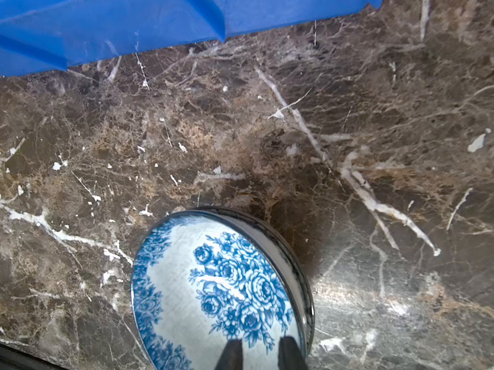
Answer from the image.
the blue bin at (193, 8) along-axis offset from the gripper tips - 10.7 centimeters.
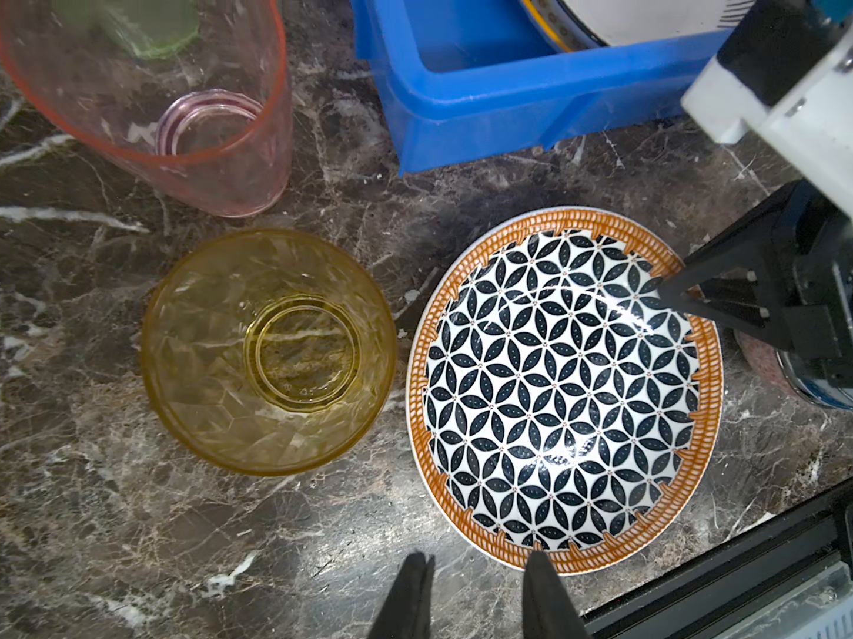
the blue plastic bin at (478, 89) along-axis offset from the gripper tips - 12.2 centimeters.
